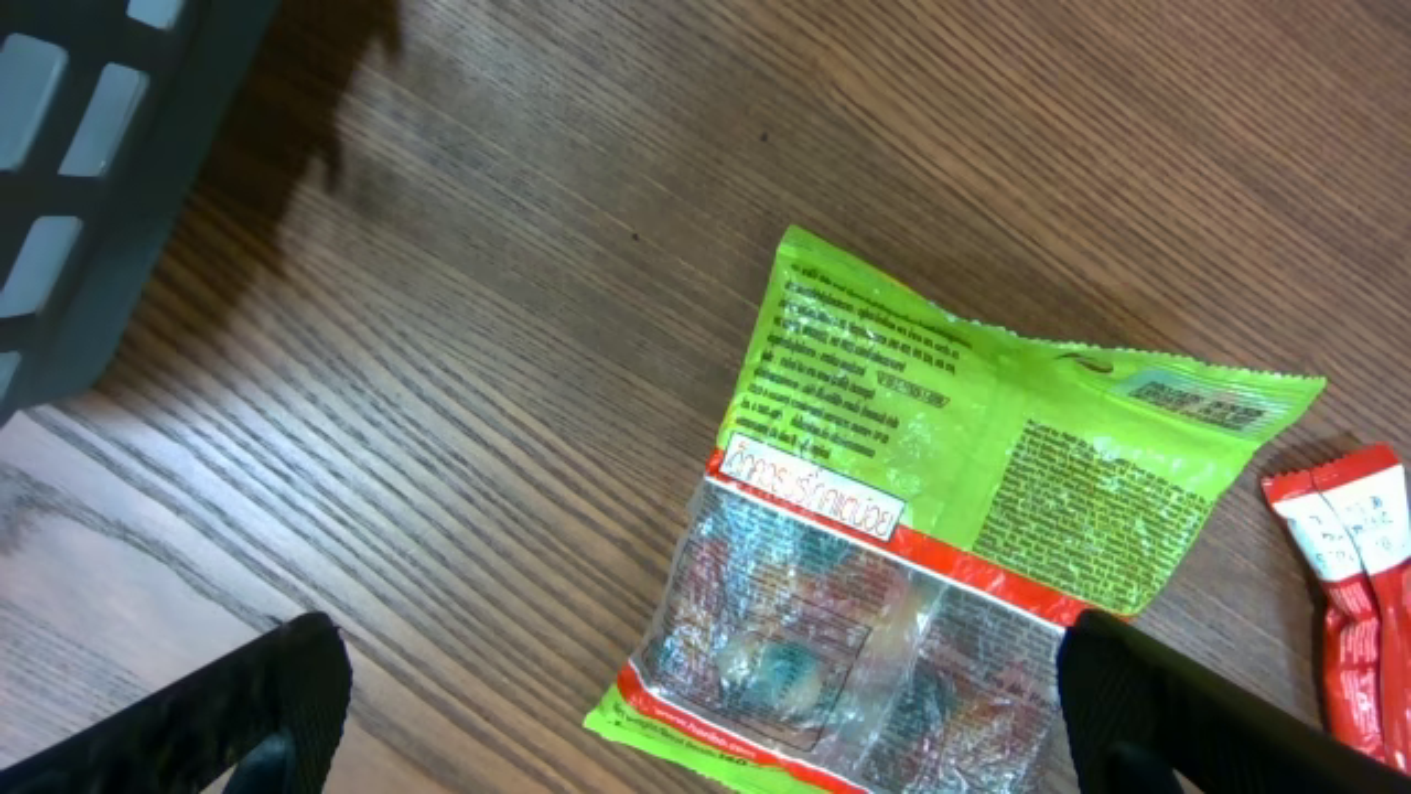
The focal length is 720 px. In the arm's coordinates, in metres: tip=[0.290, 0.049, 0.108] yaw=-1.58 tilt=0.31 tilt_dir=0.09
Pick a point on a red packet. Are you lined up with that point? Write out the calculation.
Red packet: pixel (1359, 481)
Going straight down, the gripper lands at: (717, 466)
Gap right in the image ≈ 0.184 m
Gap up in the image ≈ -0.003 m
Image right, in the arm's axes = (cos(yaw), sin(yaw)) = (cos(-1.58), sin(-1.58)) = (-0.009, -1.000)
Image up, in the arm's axes = (-sin(yaw), cos(yaw)) = (1.000, -0.009)
Move = gap right × image right + gap up × image up = 0.184 × (-0.009, -1.000) + (-0.003) × (1.000, -0.009) = (-0.005, -0.184) m
New position = tip + move = (0.290, 0.049) + (-0.005, -0.184) = (0.285, -0.135) m
Distance to move = √((-0.005)² + (-0.184)²) = 0.184 m
Lined up (within 0.02 m)? 0.184 ≥ 0.02, so no
